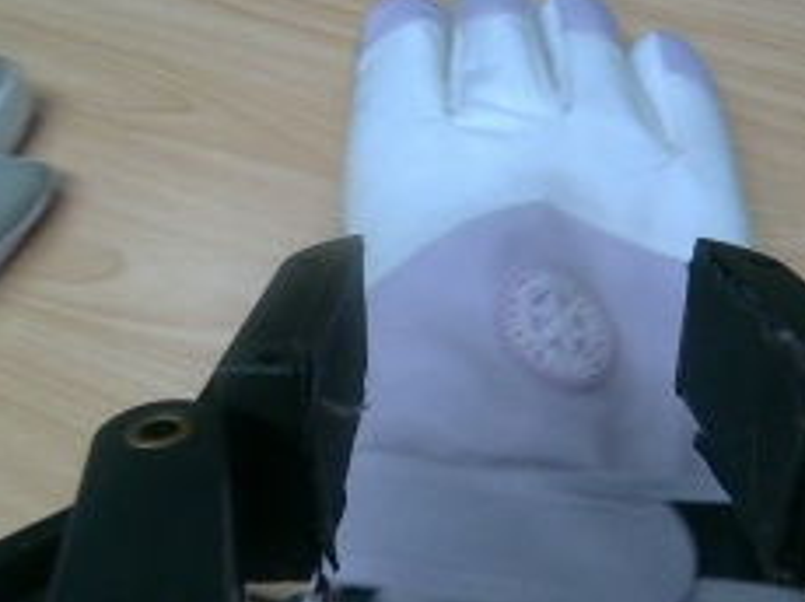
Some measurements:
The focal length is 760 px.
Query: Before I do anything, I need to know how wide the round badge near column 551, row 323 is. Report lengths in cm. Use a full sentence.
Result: The round badge near column 551, row 323 is approximately 2.7 centimeters in width.
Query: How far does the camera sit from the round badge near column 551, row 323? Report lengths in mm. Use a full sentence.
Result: Looking through the camera, the round badge near column 551, row 323 is about 167 millimeters away.
